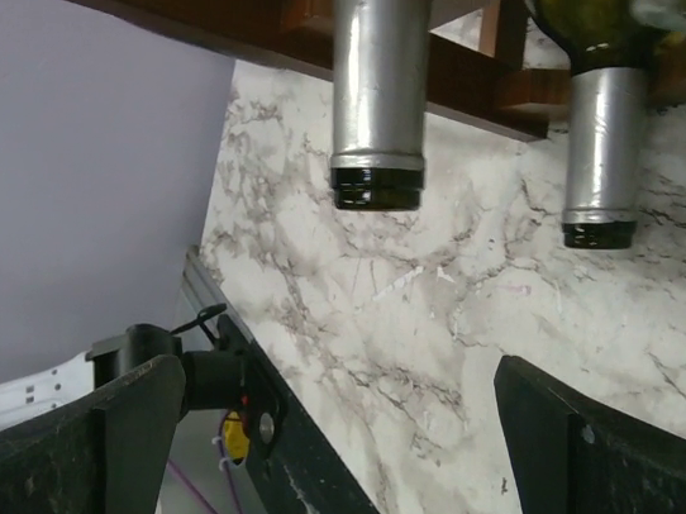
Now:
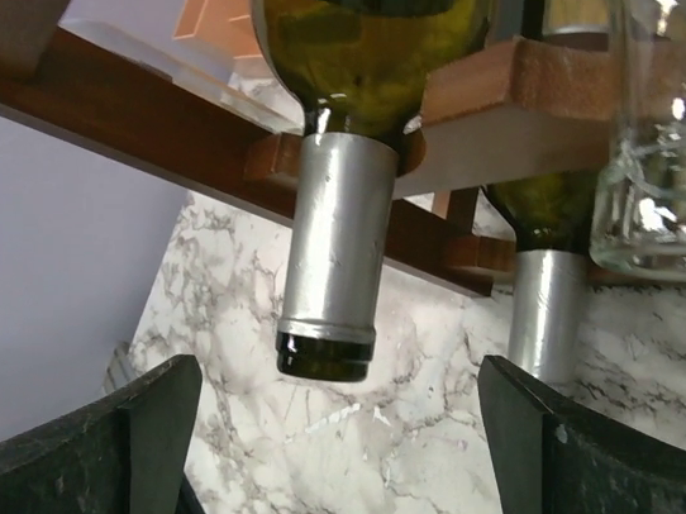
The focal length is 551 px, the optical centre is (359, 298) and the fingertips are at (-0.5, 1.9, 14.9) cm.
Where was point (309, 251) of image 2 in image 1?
[351, 84]
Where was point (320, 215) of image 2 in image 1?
[358, 44]
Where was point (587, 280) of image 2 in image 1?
[649, 99]
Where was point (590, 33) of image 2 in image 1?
out of view
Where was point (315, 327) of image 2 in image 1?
[365, 157]
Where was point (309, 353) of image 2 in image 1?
[362, 184]
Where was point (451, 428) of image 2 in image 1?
[514, 275]
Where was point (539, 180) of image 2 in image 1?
out of view
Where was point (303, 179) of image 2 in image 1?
[336, 8]
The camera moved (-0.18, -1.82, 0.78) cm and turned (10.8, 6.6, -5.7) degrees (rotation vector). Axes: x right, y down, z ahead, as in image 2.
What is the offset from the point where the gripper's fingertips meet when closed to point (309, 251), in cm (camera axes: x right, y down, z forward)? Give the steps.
Match in image 1: (351, 84)
Lens distortion: small
With the camera's turn undone = (351, 84) rotated by (-10.8, -6.6, 5.7) degrees = (305, 193)
Shift in y = 193 - 251 = -58 px
Pixels from centre = 193 - 298 = -105 px
Depth = (focal length * move down - pixels from centre * move ahead) / shift = (551 * (-1.82) - (-105) * 0.78) / (-58) = (-1002.82 - (-81.9)) / (-58) = -920.92 / (-58) = 15.9 cm
Right of the camera = (x - centre x) * depth / focal length = (309 - 359) * 15.9 / 551 = -1.4 cm
Down from the camera = (y - centre y) * depth / focal length = (251 - 298) * 15.9 / 551 = -1.4 cm
Offset = (right, down, depth) - fingertips = (-1.4, -1.4, 15.9) - (-0.5, 1.9, 14.9) = (-0.9, -3.3, 1.0) cm
Between the fingers? no
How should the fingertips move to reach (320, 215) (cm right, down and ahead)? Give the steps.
Match in image 1: (358, 44)
Lens distortion: small
With the camera's turn undone = (358, 44) rotated by (-10.8, -6.6, 5.7) degrees = (315, 158)
Shift in y = 158 - 215 = -57 px
Pixels from centre = 158 - 298 = -140 px
Depth = (focal length * move down - pixels from centre * move ahead) / shift = (551 * (-1.82) - (-140) * 0.78) / (-57) = (-1002.82 - (-109.2)) / (-57) = -893.62 / (-57) = 15.7 cm
Right of the camera = (x - centre x) * depth / focal length = (320 - 359) * 15.7 / 551 = -1.1 cm
Down from the camera = (y - centre y) * depth / focal length = (215 - 298) * 15.7 / 551 = -2.4 cm
Offset = (right, down, depth) - fingertips = (-1.1, -2.4, 15.7) - (-0.5, 1.9, 14.9) = (-0.6, -4.3, 0.8) cm
Between the fingers? no
